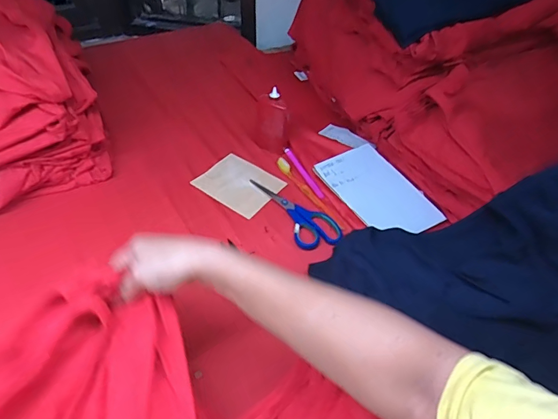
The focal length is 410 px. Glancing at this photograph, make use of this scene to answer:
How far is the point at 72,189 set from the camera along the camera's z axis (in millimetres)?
673

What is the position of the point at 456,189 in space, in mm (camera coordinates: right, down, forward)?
(279, -31, 646)

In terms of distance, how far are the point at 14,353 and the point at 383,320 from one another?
312 mm

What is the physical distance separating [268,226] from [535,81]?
62.3cm

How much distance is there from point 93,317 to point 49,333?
0.121 ft

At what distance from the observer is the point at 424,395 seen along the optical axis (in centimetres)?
29.7

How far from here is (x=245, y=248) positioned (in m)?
0.616

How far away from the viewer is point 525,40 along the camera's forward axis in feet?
2.499

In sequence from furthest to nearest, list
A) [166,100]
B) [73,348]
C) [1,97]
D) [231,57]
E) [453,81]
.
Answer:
[231,57] > [166,100] > [453,81] > [1,97] > [73,348]

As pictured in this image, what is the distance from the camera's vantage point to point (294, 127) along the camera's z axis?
0.795 m

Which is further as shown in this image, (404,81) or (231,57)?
(231,57)

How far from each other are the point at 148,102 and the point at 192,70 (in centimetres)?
18.7

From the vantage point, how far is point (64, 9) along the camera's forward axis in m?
1.211

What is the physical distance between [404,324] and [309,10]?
744mm

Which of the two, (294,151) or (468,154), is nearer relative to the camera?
(468,154)

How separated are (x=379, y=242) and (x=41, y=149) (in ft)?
1.622

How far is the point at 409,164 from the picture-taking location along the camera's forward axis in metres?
0.720

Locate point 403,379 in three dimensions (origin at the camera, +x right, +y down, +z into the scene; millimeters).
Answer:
(94, 127, 304)

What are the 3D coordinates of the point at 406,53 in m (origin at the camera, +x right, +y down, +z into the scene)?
(0.210, -0.256, 0.688)

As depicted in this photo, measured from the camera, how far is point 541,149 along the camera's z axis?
0.903 m

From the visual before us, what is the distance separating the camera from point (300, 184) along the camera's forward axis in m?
0.710

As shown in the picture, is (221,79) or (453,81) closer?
(453,81)

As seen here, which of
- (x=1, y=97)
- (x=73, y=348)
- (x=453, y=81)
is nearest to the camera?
(x=73, y=348)
